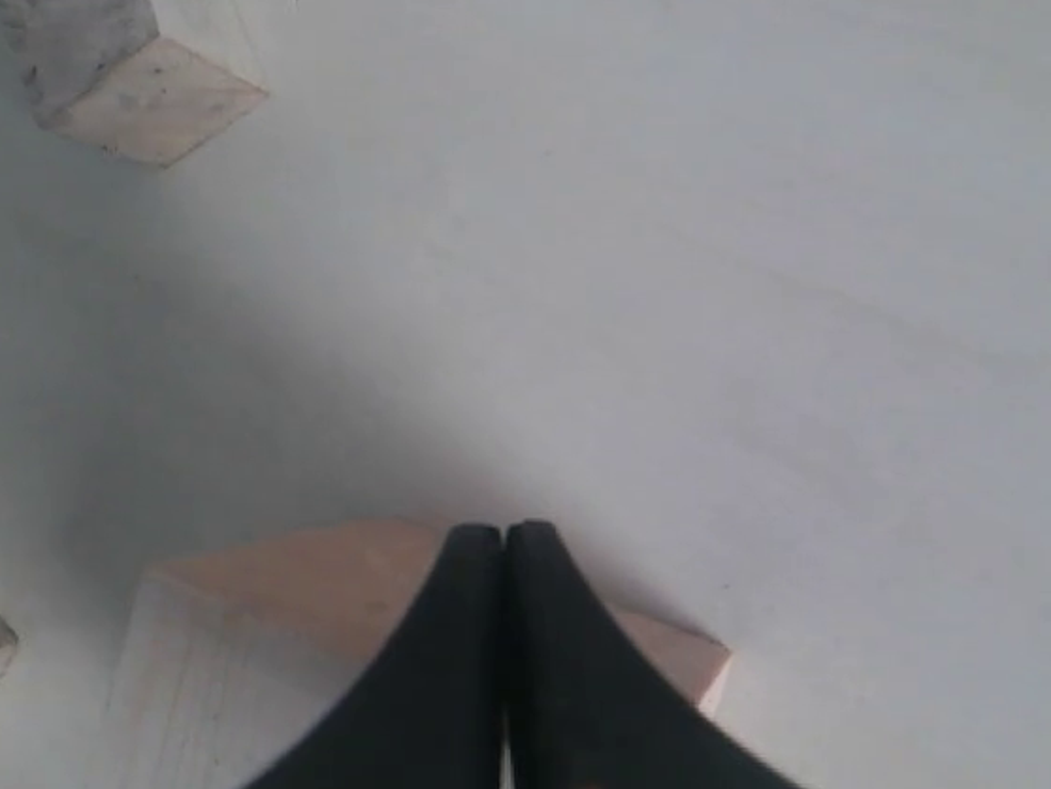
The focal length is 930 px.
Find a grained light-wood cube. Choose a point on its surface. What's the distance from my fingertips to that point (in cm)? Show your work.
Where the fingertips would meet: at (504, 597), depth ≈ 12.0 cm
Grained light-wood cube: at (129, 38), depth ≈ 20.8 cm
Ahead = object depth − fingertip depth = 20.8 − 12.0 = 8.8 cm
Right of the fingertips ≈ -8.2 cm
Down from the fingertips ≈ -10.0 cm
Distance = √(ahead² + right² + down²) = √(8.8² + (-8.2)² + (-10.0)²) = 15.6 cm
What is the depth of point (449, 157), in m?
0.219
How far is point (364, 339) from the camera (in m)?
0.223
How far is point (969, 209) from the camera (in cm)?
17.6
